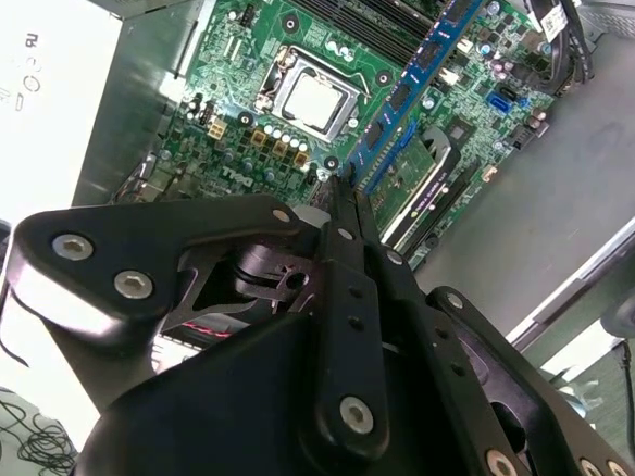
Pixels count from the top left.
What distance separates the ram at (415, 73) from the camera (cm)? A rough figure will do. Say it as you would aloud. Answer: seventeen centimetres
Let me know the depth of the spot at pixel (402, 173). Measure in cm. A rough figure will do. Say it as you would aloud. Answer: thirty centimetres
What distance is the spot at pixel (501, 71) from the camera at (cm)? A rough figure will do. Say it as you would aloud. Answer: thirty centimetres
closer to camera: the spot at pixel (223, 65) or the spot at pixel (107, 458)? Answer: the spot at pixel (107, 458)
